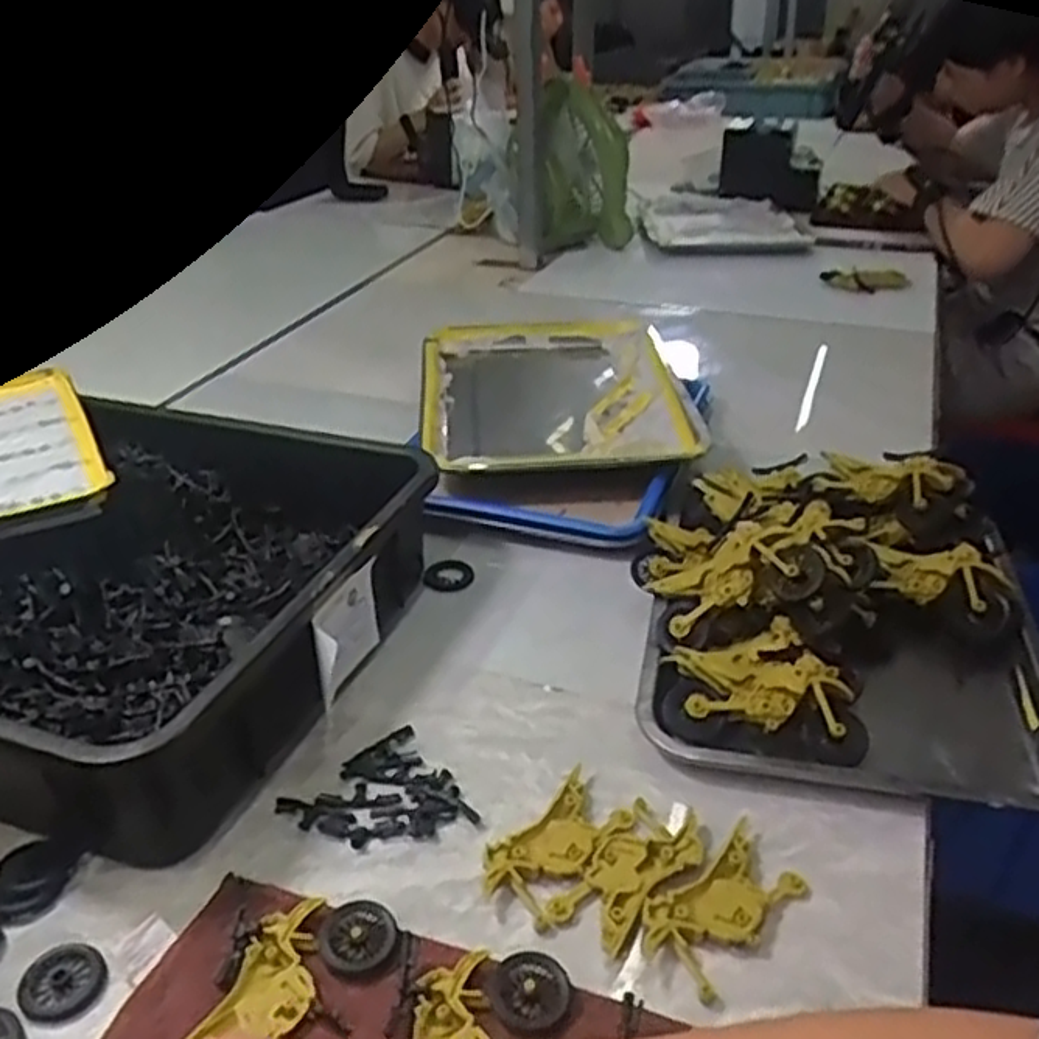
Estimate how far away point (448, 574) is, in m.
0.762
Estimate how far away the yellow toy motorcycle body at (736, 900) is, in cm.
48.9
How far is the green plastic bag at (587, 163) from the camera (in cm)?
155.2
